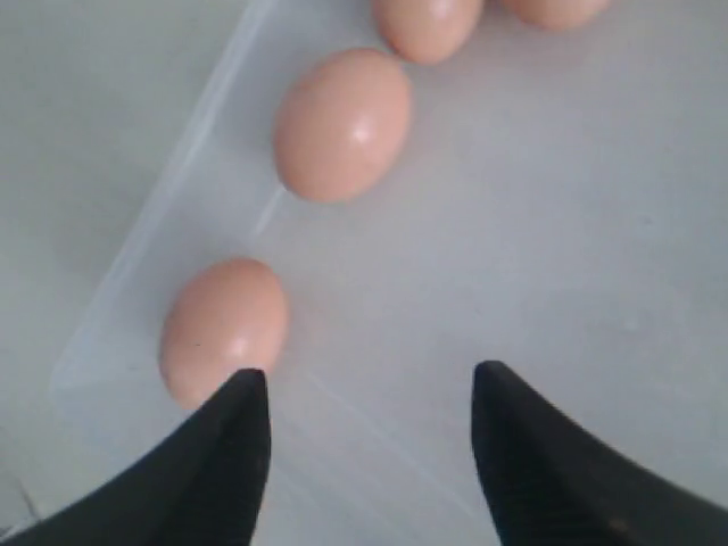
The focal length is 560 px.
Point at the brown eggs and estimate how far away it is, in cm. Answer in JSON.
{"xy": [342, 124], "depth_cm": 18.4}
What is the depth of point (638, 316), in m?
0.190
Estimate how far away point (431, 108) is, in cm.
22.1
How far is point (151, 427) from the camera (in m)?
0.252
